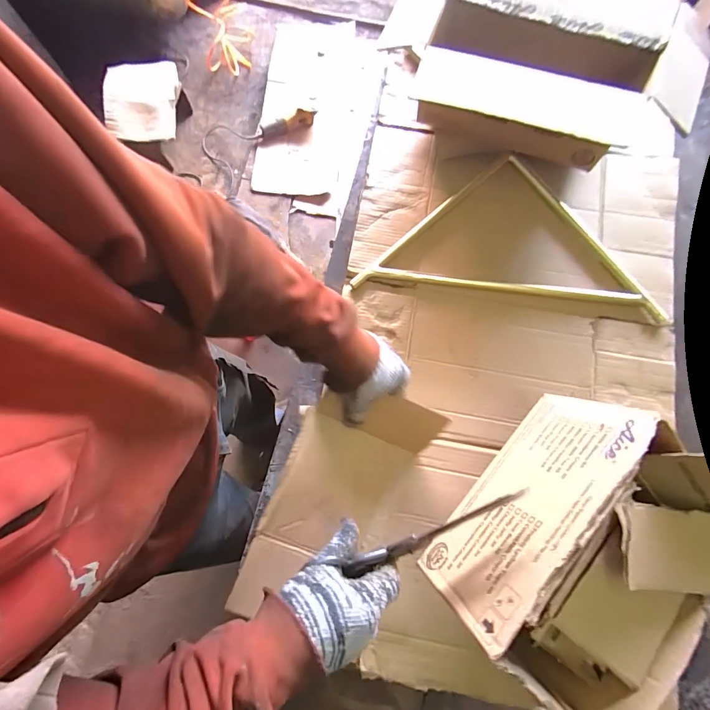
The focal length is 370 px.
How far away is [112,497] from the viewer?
0.276 meters

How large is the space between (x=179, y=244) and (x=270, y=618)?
0.312 metres

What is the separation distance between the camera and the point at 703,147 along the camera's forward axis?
2.039 ft

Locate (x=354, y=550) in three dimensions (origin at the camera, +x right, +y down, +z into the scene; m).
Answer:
(0.000, 0.203, 0.389)

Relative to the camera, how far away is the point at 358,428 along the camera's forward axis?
524 mm

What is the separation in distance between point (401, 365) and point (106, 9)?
5.830ft

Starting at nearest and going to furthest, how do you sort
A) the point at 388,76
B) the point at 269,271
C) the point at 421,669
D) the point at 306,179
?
the point at 269,271 < the point at 421,669 < the point at 388,76 < the point at 306,179

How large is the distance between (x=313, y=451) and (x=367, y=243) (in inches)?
13.52

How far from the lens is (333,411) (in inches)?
20.81

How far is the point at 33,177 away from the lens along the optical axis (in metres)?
0.165

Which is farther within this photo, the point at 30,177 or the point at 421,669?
the point at 421,669

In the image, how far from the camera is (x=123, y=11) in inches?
51.84

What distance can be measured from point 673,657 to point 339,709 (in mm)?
1002

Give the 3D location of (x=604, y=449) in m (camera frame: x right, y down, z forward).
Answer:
(0.246, 0.093, 0.369)

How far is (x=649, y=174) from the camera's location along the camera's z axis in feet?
1.979

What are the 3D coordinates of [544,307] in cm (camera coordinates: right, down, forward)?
(29.2, -7.2, 57.6)

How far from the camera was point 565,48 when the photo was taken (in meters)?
0.514

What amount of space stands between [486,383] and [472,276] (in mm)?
169

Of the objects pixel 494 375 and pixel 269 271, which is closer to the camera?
pixel 269 271

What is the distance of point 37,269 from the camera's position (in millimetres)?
181

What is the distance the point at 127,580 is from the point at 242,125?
1.559 meters

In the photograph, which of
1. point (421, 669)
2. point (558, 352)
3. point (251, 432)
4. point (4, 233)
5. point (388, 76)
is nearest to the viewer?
point (4, 233)

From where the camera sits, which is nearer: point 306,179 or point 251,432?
point 251,432
